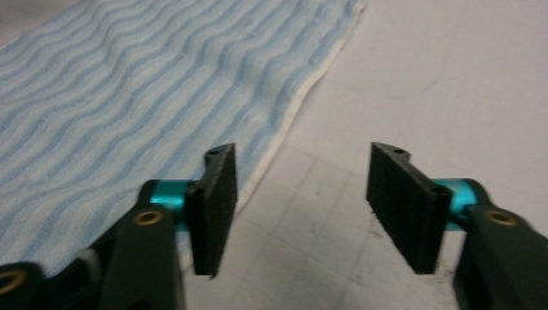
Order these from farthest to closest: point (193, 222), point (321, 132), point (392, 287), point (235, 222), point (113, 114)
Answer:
point (113, 114) > point (321, 132) > point (235, 222) > point (392, 287) > point (193, 222)

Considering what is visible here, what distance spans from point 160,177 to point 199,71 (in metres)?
0.087

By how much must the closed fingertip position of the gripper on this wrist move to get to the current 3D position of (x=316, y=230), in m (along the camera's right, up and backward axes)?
(0.011, -0.029, -0.020)

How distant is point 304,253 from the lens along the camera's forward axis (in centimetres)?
12.7

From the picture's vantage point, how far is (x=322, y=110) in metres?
0.173

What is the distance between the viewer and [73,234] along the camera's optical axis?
0.140 metres

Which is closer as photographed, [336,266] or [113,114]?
[336,266]

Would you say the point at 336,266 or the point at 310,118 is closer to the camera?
the point at 336,266

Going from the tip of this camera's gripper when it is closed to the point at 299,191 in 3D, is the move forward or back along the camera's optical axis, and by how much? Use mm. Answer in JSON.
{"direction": "forward", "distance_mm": 32}

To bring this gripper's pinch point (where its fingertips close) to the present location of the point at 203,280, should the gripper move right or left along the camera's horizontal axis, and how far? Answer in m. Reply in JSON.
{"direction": "left", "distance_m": 0.040}

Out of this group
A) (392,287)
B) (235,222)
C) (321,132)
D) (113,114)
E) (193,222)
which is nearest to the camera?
(193,222)

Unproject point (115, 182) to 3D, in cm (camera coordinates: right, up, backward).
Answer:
(-8.7, -1.6, -15.5)

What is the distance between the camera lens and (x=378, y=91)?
17.8cm

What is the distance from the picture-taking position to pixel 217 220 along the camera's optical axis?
0.077 meters

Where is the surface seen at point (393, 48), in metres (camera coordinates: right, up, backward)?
(0.086, 0.076, -0.200)

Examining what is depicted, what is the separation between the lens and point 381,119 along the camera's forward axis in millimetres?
166

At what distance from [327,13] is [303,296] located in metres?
0.212

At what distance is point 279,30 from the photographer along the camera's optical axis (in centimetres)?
22.2

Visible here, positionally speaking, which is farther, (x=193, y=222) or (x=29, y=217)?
(x=29, y=217)

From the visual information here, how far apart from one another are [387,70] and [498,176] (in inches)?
3.58

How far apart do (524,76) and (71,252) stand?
27.5 cm

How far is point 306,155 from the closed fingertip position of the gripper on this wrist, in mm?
45

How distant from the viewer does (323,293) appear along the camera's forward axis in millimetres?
117

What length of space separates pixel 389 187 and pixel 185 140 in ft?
0.403

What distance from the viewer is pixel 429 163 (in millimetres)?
147

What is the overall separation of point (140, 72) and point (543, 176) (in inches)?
9.92

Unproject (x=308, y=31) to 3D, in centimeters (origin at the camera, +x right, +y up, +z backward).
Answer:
(2.7, 9.6, -21.9)
